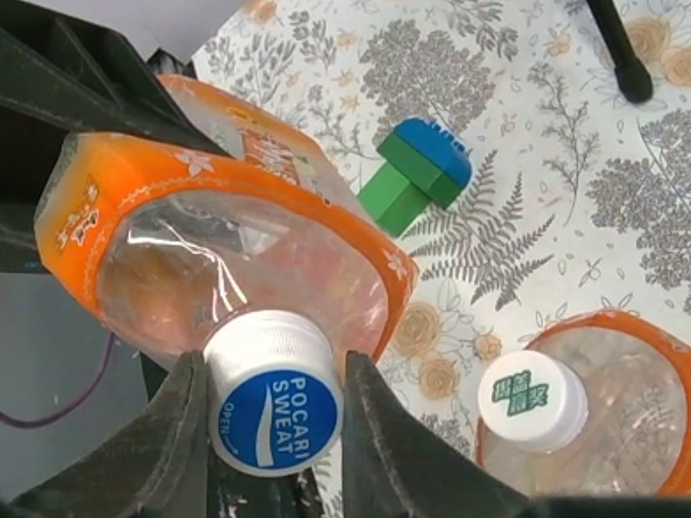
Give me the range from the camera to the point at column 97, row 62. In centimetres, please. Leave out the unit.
22.3
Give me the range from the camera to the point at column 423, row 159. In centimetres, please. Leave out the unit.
49.8
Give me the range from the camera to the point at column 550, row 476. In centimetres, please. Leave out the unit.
23.7
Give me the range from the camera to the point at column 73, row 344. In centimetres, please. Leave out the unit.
73.5
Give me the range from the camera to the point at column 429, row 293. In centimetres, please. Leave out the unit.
49.4
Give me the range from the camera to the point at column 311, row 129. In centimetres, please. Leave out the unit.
63.0
